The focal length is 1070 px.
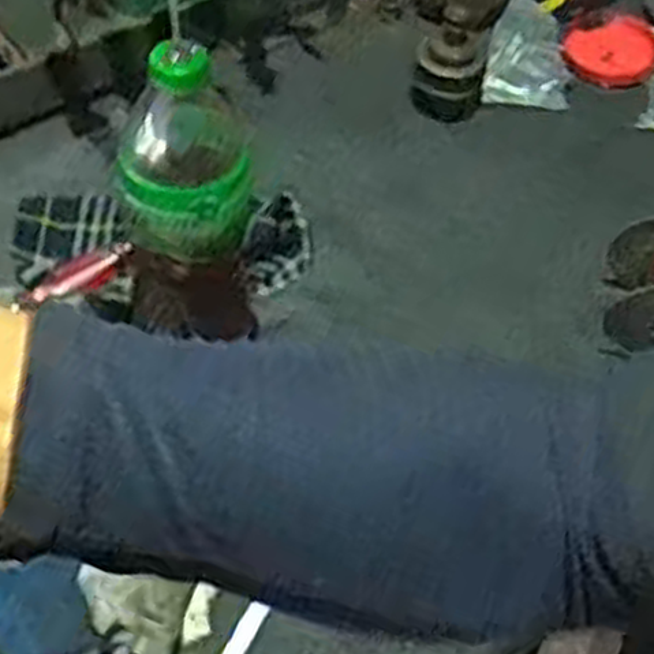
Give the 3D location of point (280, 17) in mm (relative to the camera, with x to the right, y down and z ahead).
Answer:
(-44, -293, 1002)

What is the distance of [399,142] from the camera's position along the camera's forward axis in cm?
93.3

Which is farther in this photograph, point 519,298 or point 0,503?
point 519,298

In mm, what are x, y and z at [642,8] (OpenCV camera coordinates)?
(316, -319, 1043)

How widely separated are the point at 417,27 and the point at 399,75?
2.42 inches

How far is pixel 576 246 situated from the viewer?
883 mm

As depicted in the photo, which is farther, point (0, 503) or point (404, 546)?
point (404, 546)

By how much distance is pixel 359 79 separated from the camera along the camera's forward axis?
99.8 centimetres

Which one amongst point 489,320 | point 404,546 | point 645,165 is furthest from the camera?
point 645,165

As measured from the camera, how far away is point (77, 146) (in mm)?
950

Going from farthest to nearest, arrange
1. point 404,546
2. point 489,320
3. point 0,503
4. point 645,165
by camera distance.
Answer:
point 645,165 → point 489,320 → point 404,546 → point 0,503

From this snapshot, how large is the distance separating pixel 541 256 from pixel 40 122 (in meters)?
0.46

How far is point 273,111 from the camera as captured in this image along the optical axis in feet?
3.11

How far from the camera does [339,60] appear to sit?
1.01 meters

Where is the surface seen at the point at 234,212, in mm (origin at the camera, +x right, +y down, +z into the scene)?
(-56, -69, 643)

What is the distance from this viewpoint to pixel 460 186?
35.96 inches

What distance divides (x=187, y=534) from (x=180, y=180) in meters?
0.35

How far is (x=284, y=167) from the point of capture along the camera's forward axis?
892 mm

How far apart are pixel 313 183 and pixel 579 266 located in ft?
0.76

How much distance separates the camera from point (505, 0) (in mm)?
1025

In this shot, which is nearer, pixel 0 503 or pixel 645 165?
pixel 0 503

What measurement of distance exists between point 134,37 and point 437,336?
1.293 ft
